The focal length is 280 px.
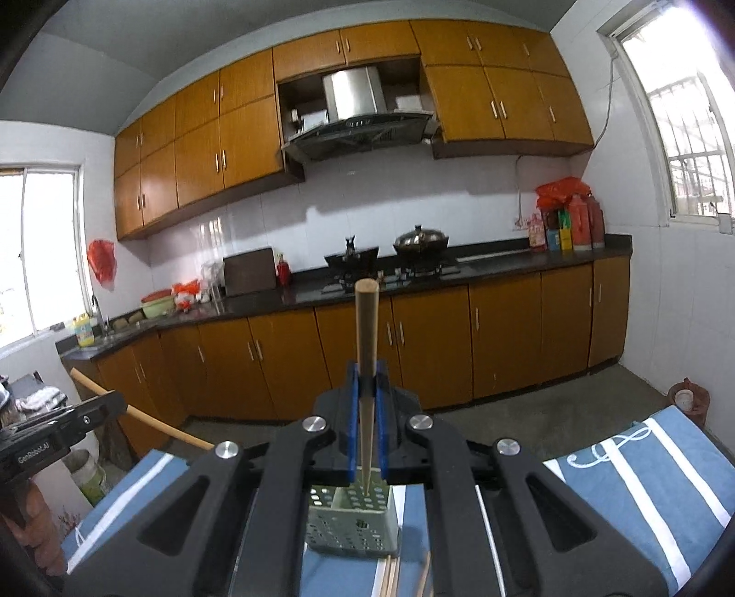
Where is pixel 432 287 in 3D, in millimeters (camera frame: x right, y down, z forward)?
(310, -56, 1311)

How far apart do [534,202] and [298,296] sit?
171.7cm

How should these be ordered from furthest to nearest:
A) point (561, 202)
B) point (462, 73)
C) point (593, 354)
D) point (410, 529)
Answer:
1. point (561, 202)
2. point (593, 354)
3. point (462, 73)
4. point (410, 529)

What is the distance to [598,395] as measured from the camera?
45.49 inches

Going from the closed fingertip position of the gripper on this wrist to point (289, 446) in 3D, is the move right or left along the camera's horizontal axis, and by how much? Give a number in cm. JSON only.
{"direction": "left", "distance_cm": 2.1}

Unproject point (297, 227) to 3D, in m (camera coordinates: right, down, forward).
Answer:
(-0.474, -0.495, 1.862)

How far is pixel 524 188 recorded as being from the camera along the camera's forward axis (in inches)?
65.66

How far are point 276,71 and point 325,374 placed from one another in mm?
1865

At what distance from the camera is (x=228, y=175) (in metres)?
1.446

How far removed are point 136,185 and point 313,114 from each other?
1.469 m

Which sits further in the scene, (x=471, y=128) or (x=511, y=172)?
(x=511, y=172)

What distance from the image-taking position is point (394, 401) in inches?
3.53

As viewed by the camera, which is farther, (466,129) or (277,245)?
(277,245)

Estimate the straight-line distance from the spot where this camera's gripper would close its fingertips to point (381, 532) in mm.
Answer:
245

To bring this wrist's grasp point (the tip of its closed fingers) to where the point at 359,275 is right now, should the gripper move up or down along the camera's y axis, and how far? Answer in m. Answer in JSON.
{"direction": "up", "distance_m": 0.168}

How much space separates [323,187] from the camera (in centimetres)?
179.3

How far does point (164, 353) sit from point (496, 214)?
2452 mm

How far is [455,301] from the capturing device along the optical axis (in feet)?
4.321

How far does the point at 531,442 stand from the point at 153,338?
225.5 cm

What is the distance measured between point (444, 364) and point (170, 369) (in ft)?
5.779

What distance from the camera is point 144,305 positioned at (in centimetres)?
172.1

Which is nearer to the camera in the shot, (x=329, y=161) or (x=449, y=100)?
(x=449, y=100)

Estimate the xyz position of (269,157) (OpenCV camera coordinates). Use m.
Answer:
(-0.554, -0.816, 1.408)

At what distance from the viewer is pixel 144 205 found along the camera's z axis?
1528mm

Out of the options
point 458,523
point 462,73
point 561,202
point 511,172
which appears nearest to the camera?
point 458,523

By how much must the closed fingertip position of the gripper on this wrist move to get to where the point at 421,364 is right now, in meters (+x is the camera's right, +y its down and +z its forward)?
(0.282, 0.299, 1.278)

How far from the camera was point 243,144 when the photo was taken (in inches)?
54.91
